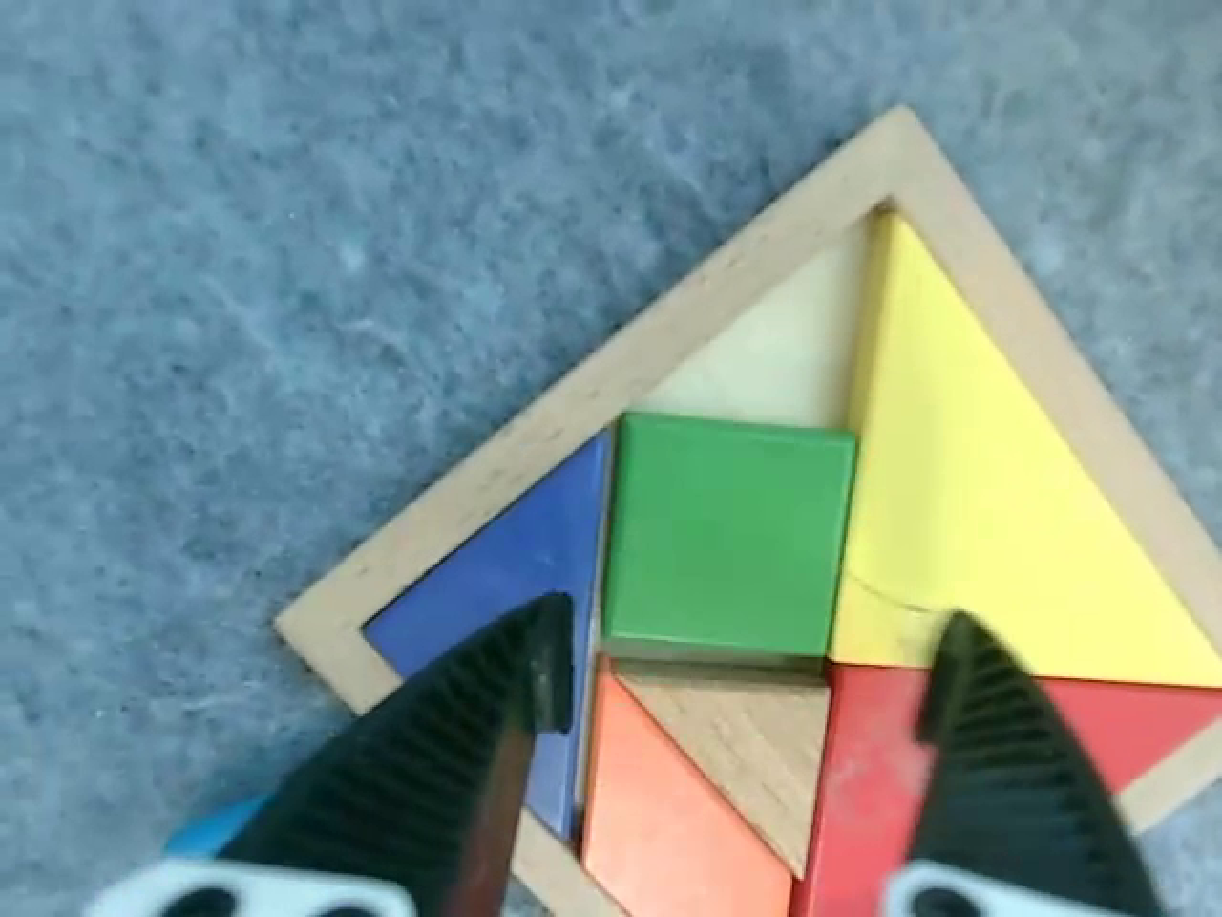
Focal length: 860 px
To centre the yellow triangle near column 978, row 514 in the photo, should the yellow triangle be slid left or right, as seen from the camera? Left
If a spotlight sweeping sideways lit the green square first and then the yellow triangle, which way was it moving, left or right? Right
